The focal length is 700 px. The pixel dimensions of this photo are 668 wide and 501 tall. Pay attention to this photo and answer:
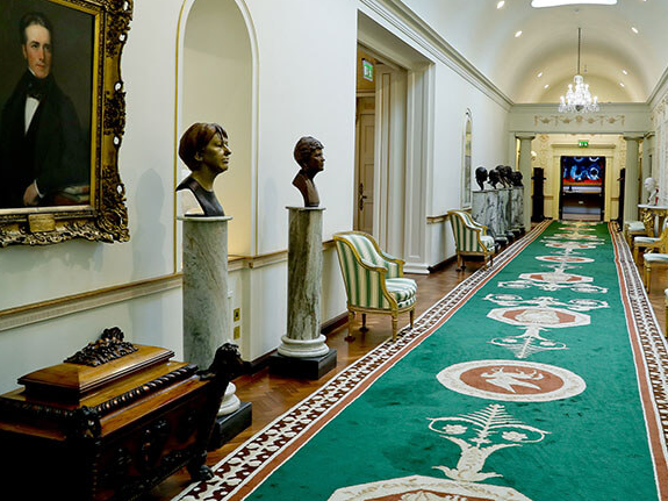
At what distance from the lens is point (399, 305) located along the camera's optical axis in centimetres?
701

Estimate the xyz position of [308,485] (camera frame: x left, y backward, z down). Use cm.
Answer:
(13, -366, 122)

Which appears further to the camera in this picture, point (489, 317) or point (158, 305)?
point (489, 317)

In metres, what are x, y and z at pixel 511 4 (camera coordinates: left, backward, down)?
(-3.71, -14.52, -5.13)

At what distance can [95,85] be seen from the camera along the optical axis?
12.9ft

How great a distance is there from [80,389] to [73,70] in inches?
67.9

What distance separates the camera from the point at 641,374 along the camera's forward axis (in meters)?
5.74

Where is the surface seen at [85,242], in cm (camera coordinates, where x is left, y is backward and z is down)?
(137, -397, -4)

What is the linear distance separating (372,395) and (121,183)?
2362 mm

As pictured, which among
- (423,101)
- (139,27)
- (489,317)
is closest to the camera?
(139,27)

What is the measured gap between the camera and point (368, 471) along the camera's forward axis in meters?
3.83

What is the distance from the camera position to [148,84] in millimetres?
4419

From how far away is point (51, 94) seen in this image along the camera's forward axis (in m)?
3.65

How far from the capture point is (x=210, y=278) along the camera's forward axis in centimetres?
436

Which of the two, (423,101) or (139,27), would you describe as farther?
(423,101)

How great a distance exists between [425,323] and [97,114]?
4768 millimetres

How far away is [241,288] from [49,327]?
2234 mm

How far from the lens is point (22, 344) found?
3.57 meters

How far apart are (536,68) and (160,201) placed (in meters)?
19.5

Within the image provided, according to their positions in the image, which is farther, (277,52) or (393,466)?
(277,52)

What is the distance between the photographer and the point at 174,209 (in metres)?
4.71

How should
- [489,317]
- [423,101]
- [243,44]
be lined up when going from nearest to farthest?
[243,44]
[489,317]
[423,101]

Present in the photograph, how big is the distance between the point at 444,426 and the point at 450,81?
938cm
